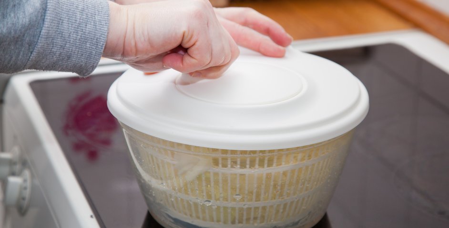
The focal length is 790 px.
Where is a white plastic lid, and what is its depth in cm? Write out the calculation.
Position in the image: (245, 102)
Edge pixels: (109, 106), (367, 98)
Size in the image = √((367 - 109)² + (106 - 98)²) = 258 px
Actual size ≈ 24.7 cm
Depth = focal length · actual size / size in the image = 790 · 24.7 / 258 = 75.6 cm
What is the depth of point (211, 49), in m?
0.755
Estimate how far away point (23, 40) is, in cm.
72.1
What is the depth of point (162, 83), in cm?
80.1
